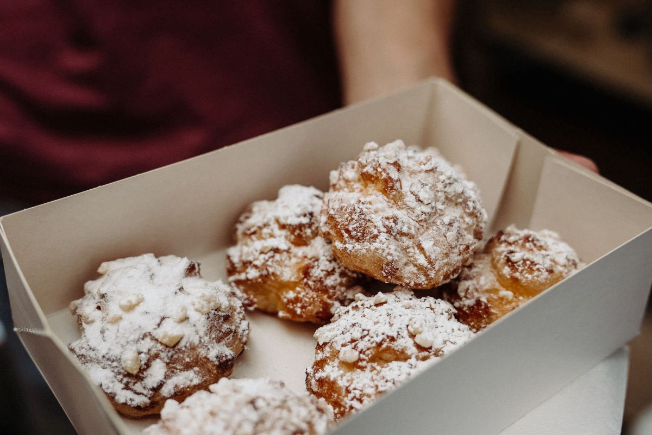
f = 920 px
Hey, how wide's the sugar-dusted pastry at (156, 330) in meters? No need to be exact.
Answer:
0.06
